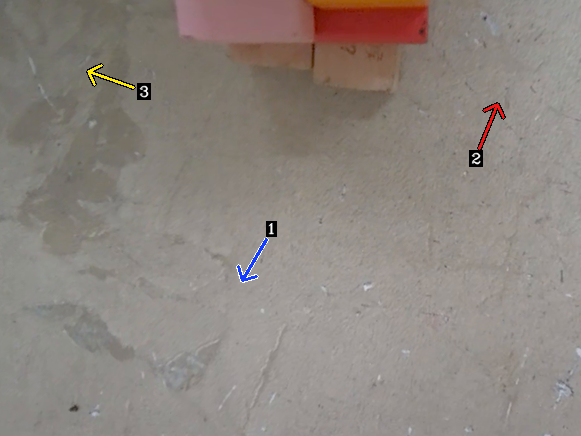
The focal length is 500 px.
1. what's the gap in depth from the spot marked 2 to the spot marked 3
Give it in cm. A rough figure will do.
Roughly 4 cm farther from the camera.
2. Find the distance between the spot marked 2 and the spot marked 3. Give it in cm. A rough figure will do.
approx 14 cm
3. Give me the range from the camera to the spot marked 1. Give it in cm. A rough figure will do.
19 cm from the camera.
